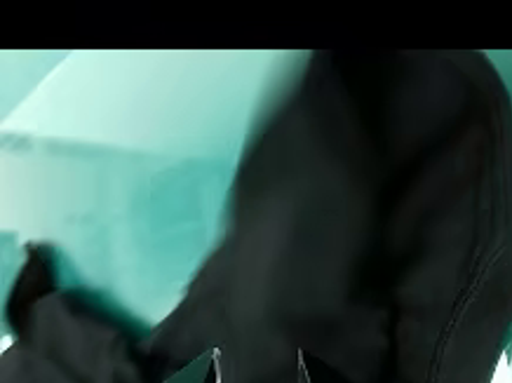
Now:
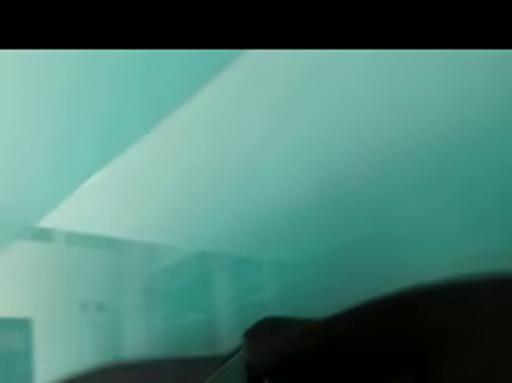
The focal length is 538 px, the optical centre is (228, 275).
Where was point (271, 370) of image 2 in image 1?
on the gripper
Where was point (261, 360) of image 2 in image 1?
on the gripper
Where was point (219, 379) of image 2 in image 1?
on the gripper
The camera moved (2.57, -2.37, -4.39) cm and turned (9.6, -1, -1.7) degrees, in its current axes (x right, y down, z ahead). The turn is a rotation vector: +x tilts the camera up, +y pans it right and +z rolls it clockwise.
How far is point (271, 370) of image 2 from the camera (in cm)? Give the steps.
In image 1: it moves with the camera, so can't triangulate
Estimated depth ≈ 14.5 cm
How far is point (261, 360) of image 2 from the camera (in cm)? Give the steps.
In image 1: it moves with the camera, so can't triangulate
Estimated depth ≈ 15.2 cm
